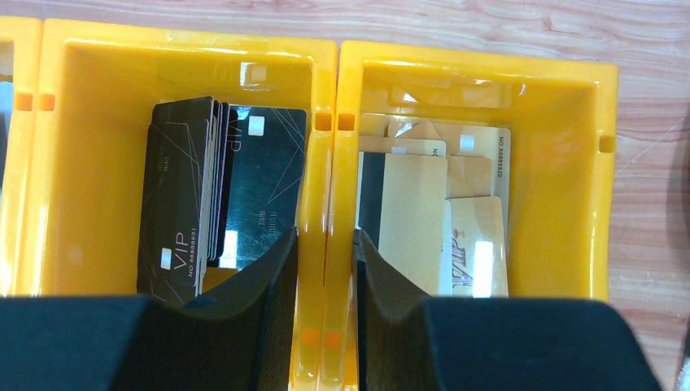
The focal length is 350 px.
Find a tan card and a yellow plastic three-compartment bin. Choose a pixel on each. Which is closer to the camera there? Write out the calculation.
Tan card: at (478, 244), depth ≈ 19.9 cm
Yellow plastic three-compartment bin: at (547, 98), depth ≈ 16.6 cm
Compare the depths: 16.6 < 19.9
Closer: yellow plastic three-compartment bin
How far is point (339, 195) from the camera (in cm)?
14.0
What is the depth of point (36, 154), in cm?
13.8
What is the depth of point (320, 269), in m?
0.139
